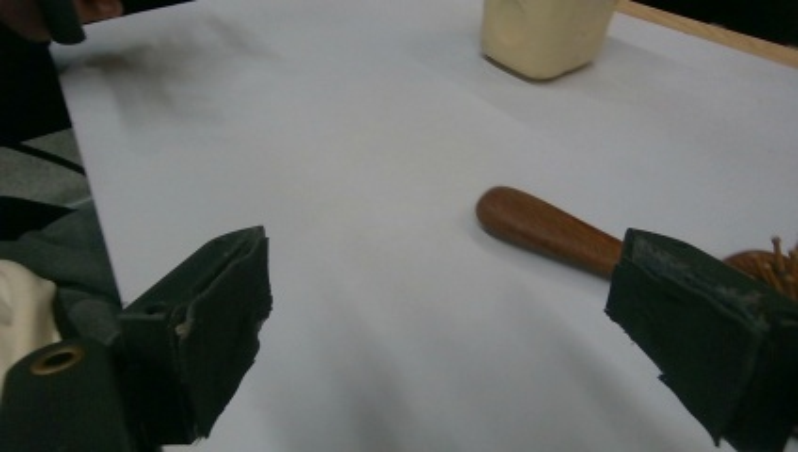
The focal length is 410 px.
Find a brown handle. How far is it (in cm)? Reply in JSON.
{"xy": [522, 221], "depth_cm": 20.4}
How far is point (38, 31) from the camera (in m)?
0.331
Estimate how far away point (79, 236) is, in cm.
30.0
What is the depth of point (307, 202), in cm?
24.3
